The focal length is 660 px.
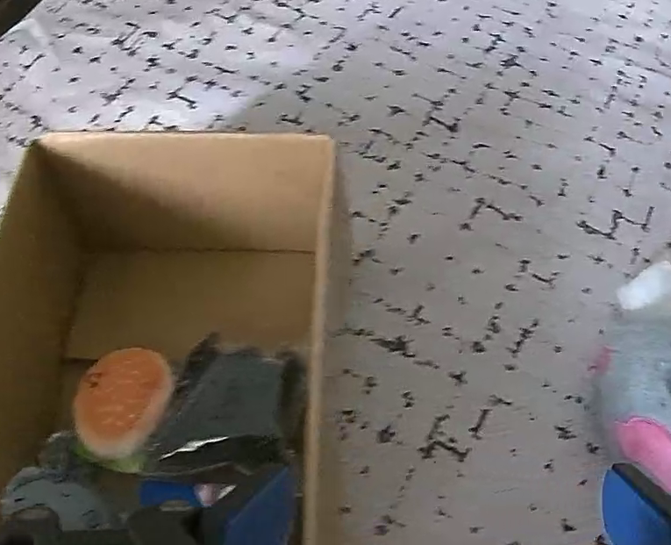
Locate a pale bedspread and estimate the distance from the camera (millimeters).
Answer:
[545, 23], 496 millimeters

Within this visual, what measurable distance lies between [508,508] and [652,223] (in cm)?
21.0

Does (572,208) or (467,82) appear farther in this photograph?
(467,82)

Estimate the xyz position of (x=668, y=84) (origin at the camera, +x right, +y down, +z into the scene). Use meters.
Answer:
(0.260, -0.156, 0.458)

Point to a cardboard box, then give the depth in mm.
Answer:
(317, 365), 230 mm

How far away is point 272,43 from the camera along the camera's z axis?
1.515 ft

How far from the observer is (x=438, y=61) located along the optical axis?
458mm

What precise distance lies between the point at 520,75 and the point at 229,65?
21.1cm

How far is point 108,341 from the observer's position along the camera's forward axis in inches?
13.15

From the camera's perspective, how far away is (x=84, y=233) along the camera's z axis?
348mm

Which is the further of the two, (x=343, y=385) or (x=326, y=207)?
(x=343, y=385)

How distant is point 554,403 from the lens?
0.32m

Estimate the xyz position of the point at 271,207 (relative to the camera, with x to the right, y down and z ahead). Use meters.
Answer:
(-0.032, -0.032, 0.326)

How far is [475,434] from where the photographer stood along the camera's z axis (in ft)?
1.02

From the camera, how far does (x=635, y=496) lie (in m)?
0.11

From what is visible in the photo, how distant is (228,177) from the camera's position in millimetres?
307

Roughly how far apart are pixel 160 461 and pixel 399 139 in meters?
0.25

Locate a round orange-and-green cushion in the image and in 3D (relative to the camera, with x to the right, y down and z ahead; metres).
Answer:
[123, 405], at (-0.101, 0.059, 0.290)

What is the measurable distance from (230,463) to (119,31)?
0.35 metres

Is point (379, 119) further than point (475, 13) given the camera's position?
No
